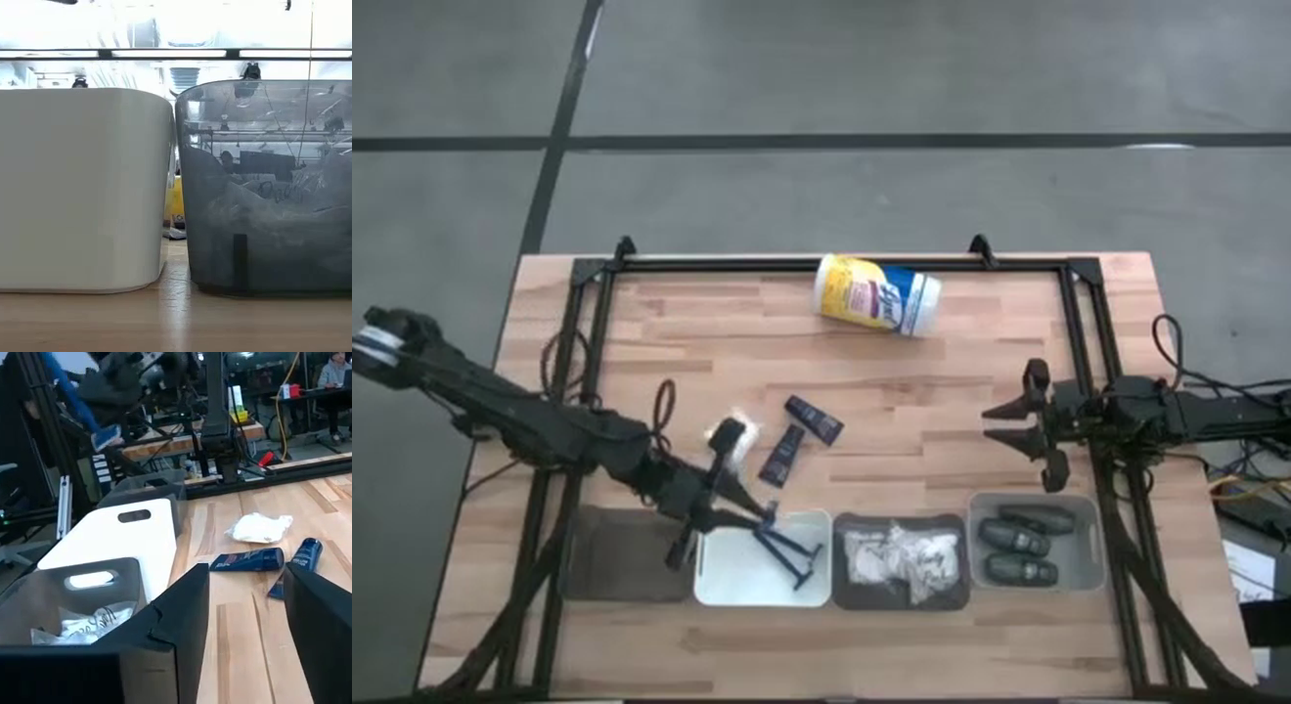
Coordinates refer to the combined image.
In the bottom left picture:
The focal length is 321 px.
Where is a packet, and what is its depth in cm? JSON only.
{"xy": [259, 528], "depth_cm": 50.8}
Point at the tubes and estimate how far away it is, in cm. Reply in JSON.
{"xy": [247, 559], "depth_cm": 43.3}
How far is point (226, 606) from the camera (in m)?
0.373
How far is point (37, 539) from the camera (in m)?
3.146
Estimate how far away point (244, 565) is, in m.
0.431
